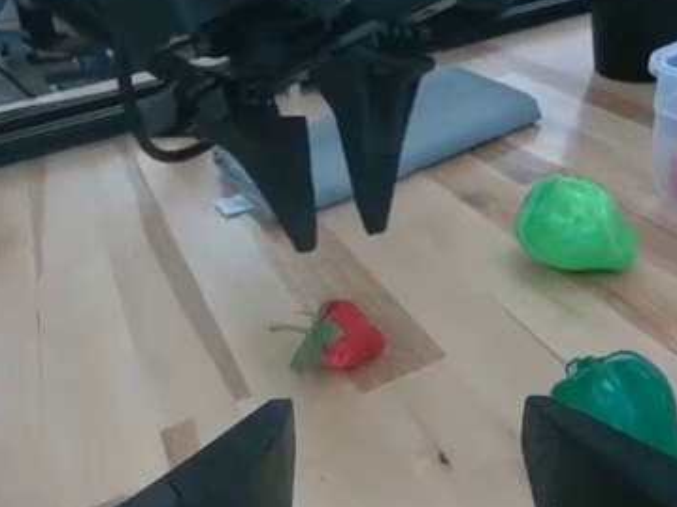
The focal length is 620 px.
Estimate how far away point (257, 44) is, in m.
0.259
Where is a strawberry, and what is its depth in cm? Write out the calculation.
Location: (344, 340)
Edge pixels: (310, 328), (366, 361)
Apparent size = √((366 − 310)² + (361 − 328)²) = 65 px
Physical size ≈ 2.9 cm
Distance from the camera = focal length × physical size ÷ apparent size = 620 × 2.9 ÷ 65 = 27.7 cm
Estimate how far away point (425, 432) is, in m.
0.257
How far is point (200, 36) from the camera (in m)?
0.235
